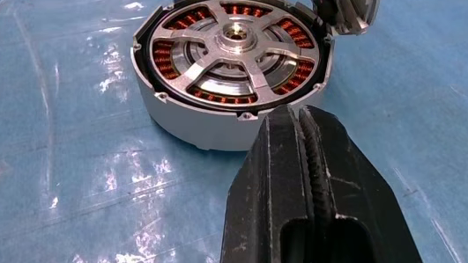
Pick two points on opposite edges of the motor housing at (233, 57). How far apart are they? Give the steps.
Actual size: about 9.8 cm
Opposite edges: (152, 119), (303, 5)
Apparent size = sqrt((303 - 152)^2 + (119 - 5)^2) = 189 px
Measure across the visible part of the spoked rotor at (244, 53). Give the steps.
Actual size: about 7.7 cm
Opposite edges: (152, 53), (318, 53)
Apparent size = 318 - 152 = 166 px
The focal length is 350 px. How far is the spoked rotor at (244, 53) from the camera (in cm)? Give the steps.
Distance from the camera = focal length * actual size / apparent size = 350 * 7.7 / 166 = 16.2 cm
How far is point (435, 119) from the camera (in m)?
0.185
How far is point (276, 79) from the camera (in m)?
0.154
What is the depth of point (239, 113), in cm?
14.0
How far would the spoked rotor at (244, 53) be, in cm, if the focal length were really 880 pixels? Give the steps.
Distance from the camera = focal length * actual size / apparent size = 880 * 7.7 / 166 = 40.8 cm
